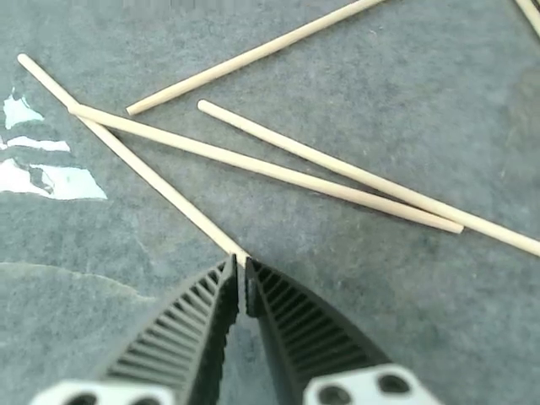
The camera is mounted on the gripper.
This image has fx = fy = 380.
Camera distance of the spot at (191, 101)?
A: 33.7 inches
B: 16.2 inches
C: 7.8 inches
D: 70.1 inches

C

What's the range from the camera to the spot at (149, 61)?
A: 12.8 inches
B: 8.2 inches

B

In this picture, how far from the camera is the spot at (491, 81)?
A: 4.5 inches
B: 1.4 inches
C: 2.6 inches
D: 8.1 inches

D

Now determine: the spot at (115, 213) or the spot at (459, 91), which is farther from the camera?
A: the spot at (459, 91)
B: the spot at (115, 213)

A

